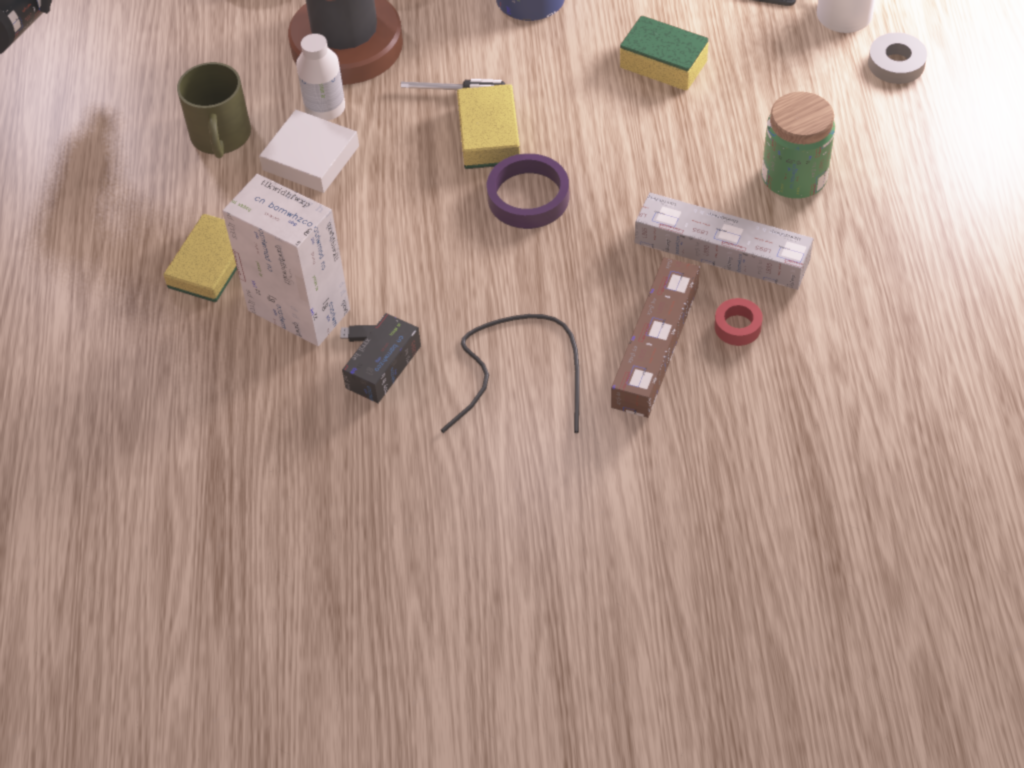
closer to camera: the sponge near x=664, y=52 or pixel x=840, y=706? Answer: Pixel x=840, y=706 is closer.
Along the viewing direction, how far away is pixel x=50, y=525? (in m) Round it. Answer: About 1.9 m.
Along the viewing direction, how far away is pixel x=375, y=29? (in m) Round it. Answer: The camera is 2.2 m from pixel x=375, y=29.
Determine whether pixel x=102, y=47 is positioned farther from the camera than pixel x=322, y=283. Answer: yes
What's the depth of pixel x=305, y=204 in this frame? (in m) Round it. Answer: That's 1.9 m.
